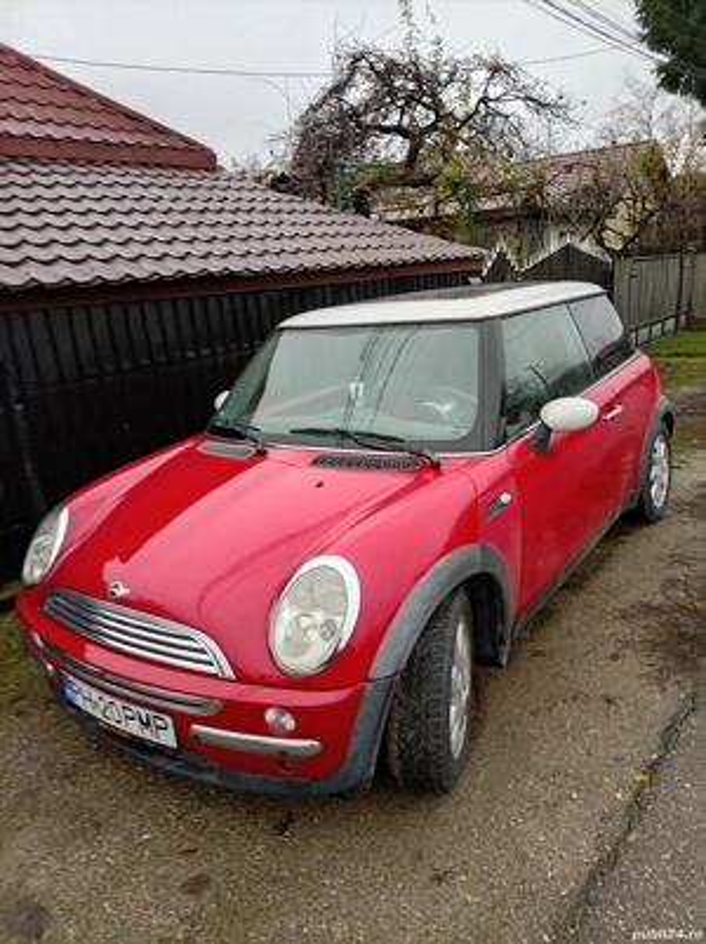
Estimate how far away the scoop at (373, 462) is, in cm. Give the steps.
Edge pixels: (311, 461), (421, 464)
Real size: about 37.3 cm
Size in pixels = sqrt((421 - 311)^2 + (464 - 461)^2) = 110 px
Focal length: about 680 px
Depth = focal length * real size / size in pixels = 680 * 37.3 / 110 = 230.6 cm
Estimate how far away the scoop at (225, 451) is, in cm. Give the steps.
Edge pixels: (197, 446), (254, 454)
Real size: about 22.5 cm
Size in pixels = sqrt((254 - 197)^2 + (454 - 446)^2) = 58 px
Depth = focal length * real size / size in pixels = 680 * 22.5 / 58 = 263.8 cm
